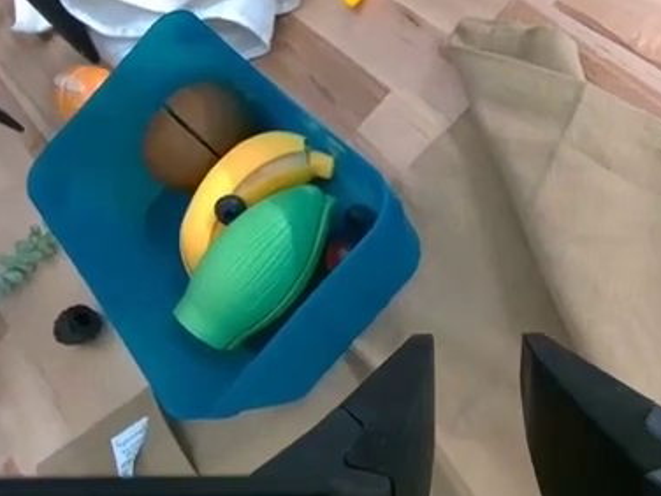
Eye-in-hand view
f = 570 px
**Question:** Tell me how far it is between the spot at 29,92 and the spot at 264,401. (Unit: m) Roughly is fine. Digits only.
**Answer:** 0.34

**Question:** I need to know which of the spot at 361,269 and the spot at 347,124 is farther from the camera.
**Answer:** spot at 347,124

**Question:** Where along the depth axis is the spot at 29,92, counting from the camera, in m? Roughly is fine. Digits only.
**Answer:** 0.47

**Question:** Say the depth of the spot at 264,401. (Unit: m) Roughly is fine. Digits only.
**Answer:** 0.26

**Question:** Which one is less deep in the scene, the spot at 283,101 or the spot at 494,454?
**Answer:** spot at 494,454

